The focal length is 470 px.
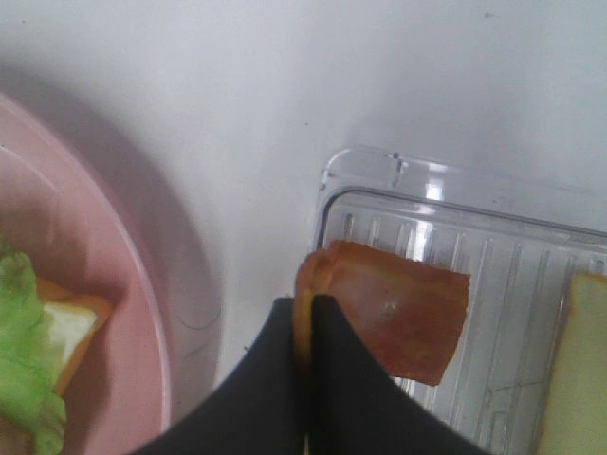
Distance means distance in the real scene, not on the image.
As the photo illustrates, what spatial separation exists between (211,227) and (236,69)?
0.056m

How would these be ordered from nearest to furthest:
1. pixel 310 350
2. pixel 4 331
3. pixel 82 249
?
pixel 310 350
pixel 4 331
pixel 82 249

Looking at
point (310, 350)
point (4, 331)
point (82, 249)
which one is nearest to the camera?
point (310, 350)

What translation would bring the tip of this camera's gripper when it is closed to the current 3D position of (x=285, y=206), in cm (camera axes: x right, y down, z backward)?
(-0.7, -3.3, -5.1)

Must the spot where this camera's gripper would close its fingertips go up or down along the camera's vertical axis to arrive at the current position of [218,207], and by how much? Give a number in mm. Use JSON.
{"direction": "up", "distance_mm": 32}

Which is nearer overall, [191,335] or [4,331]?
[4,331]

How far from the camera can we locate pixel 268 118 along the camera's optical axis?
0.169 metres

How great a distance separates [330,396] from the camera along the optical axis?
0.253 feet

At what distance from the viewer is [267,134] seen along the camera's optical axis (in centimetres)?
16.9

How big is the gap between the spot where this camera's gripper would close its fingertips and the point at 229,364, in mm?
65

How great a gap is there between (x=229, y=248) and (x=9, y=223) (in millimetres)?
73

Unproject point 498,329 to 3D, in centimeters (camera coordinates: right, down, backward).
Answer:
(7.3, 4.5, -17.9)

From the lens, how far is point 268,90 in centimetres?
16.8

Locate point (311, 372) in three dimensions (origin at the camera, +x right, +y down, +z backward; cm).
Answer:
(0.2, 3.4, -10.1)

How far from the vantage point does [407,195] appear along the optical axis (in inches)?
6.81

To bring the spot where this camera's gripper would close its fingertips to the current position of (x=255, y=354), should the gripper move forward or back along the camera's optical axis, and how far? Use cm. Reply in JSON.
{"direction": "back", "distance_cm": 3.2}

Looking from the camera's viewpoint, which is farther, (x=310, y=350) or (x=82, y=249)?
(x=82, y=249)

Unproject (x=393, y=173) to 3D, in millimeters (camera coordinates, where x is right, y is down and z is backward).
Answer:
(32, -13, -172)

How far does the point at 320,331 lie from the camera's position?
98mm

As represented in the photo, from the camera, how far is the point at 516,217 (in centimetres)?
17.7

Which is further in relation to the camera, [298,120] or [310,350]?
[298,120]

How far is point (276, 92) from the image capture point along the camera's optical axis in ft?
0.552

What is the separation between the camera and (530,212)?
177mm

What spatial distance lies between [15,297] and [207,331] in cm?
6.2

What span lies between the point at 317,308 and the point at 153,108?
9.8cm

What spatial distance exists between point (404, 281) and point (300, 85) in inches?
3.10
